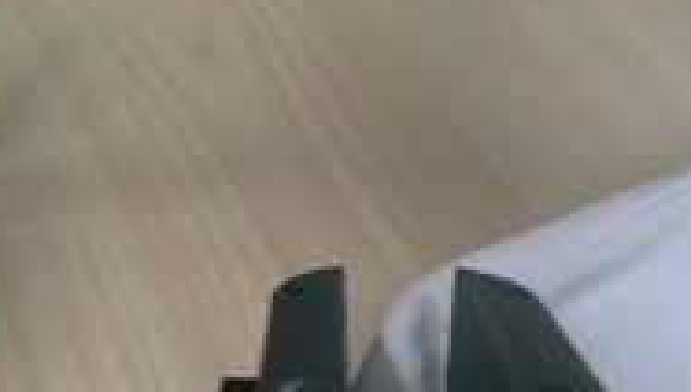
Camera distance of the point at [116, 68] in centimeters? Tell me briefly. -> Approximately 19.0 centimeters.
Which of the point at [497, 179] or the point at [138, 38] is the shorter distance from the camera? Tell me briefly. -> That's the point at [497, 179].
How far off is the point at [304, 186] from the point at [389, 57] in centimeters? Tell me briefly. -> I get 3.8 centimeters.
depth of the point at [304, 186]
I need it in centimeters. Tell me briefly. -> 15.9 centimeters.
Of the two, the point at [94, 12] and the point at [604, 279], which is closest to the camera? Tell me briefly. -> The nearer one is the point at [604, 279].
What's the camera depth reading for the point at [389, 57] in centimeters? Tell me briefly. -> Depth: 17.8 centimeters.
